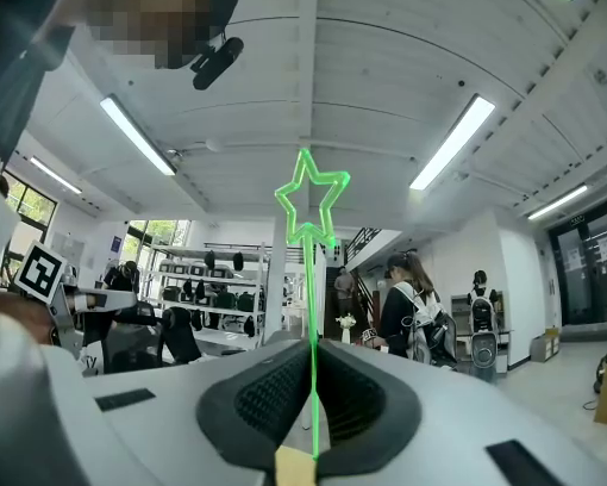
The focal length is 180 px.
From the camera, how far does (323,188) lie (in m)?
2.829

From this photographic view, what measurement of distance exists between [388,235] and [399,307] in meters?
3.651

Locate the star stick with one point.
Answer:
(312, 305)

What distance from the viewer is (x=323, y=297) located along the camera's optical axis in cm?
476.8

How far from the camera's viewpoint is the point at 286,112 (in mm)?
1613

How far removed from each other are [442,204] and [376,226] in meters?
1.300

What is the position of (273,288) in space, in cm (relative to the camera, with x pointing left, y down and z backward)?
(50.9, 75.8, -292.8)

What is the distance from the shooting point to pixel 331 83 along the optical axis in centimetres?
128.5

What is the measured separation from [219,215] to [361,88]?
3107 mm

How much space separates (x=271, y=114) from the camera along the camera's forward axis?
1647 millimetres

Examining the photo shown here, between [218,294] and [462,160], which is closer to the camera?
[462,160]

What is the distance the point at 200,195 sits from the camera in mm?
3138

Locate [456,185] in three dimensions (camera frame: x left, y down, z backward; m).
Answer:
(-2.341, -0.922, -2.187)

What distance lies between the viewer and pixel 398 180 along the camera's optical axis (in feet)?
7.829

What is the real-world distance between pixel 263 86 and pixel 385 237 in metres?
4.089

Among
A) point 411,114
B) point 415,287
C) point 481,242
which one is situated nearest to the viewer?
point 415,287

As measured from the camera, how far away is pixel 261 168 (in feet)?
8.099

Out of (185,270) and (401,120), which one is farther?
(185,270)
